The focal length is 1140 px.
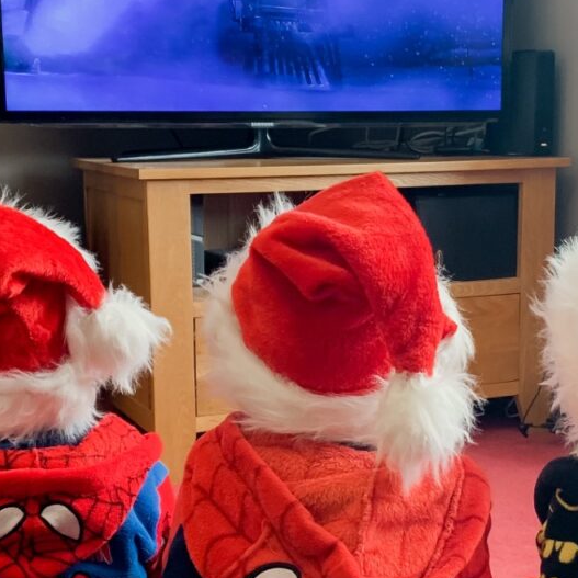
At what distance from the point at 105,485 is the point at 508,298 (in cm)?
156

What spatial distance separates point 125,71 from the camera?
8.19 feet

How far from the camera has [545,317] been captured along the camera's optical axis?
1.16 m

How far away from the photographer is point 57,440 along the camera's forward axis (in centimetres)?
117

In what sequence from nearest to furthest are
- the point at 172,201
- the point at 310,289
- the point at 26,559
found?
the point at 310,289 < the point at 26,559 < the point at 172,201

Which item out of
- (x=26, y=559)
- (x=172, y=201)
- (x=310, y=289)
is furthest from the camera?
(x=172, y=201)

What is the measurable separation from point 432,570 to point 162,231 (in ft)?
4.40

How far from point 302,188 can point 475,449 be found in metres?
0.67

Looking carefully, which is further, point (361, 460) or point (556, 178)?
point (556, 178)

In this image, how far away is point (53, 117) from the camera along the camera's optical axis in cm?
250

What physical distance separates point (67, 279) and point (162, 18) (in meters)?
1.49

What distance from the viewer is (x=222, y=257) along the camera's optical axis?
2.52 m

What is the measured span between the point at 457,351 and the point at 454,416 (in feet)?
0.38

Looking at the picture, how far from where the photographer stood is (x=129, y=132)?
293 centimetres

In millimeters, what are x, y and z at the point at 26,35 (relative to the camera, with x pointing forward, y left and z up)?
(2447, 550, 531)

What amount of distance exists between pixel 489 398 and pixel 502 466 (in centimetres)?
32

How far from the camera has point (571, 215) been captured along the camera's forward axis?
261 centimetres

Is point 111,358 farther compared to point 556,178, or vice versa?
point 556,178

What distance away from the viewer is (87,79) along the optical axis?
249 cm

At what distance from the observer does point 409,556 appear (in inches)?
38.5

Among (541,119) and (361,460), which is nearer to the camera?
(361,460)

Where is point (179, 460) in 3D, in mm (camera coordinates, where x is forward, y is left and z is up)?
(2224, 213, -333)

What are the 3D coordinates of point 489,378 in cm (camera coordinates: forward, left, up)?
(253, -45, -20)
